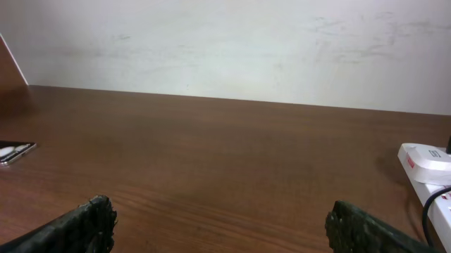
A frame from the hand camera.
Measure how far the short white power strip at pixel [425, 189] is from the gripper's fingertips. 331 millimetres
